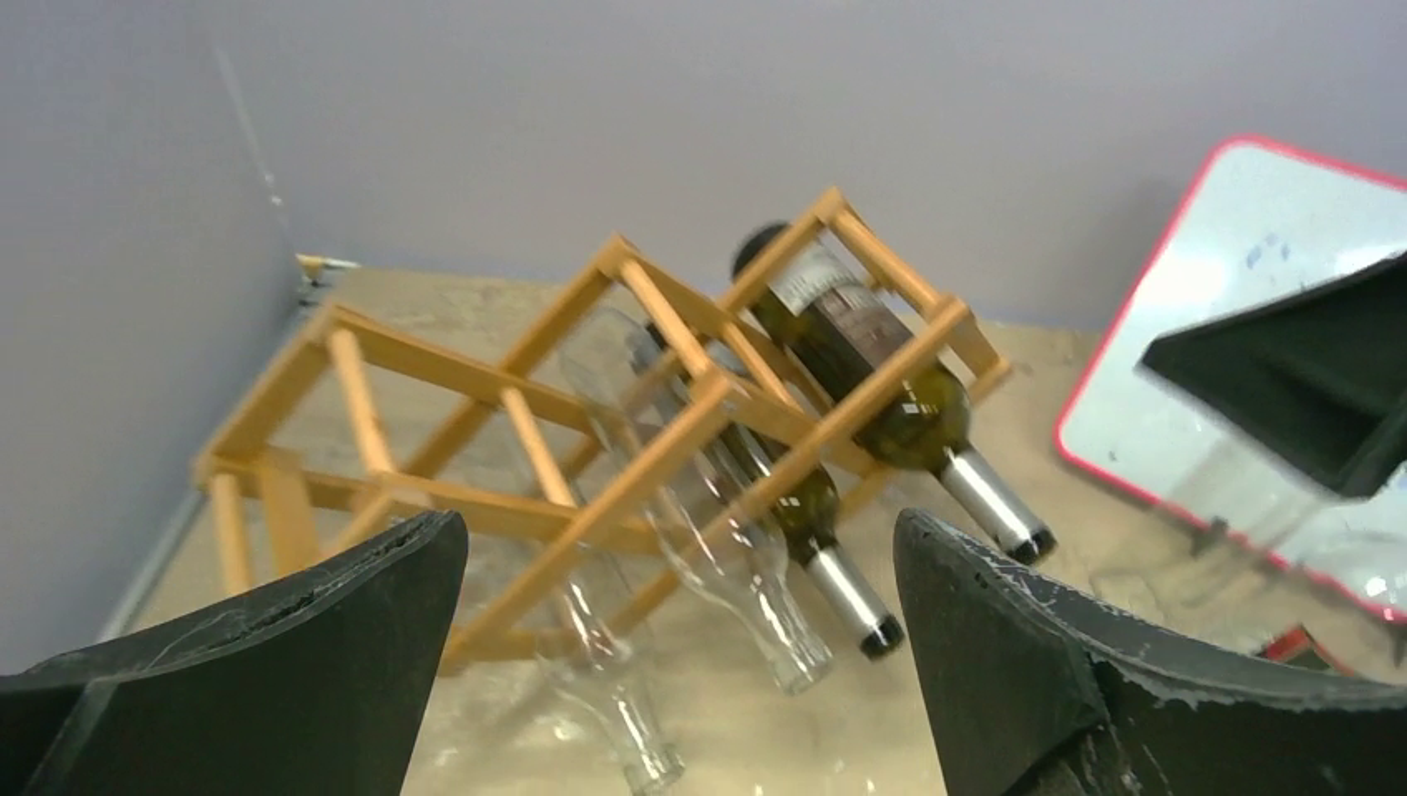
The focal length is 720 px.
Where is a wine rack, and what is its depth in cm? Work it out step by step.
Pixel: (246, 468)
Opposite edges: (216, 531), (990, 346)
Size in pixels = sqrt((990 - 216)**2 + (531 - 346)**2) = 796 px
Physical size ~ 43.8 cm
Distance from the camera = focal length * physical size / size in pixels = 720 * 43.8 / 796 = 39.6 cm
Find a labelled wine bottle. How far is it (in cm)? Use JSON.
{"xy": [818, 310], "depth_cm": 47.1}
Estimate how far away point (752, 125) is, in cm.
62.4
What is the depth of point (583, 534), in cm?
35.3
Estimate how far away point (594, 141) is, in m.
0.636
